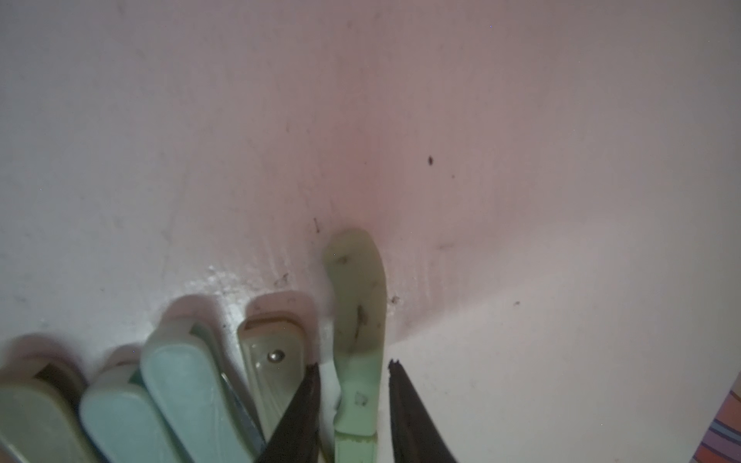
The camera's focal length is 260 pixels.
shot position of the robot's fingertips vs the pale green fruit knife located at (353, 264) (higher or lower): Lower
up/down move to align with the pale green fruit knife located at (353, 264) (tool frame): Up: 4.2 cm
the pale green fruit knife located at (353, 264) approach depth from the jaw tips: 0.8 cm
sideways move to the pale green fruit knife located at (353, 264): Left: 0.3 cm
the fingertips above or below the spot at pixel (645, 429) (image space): Above
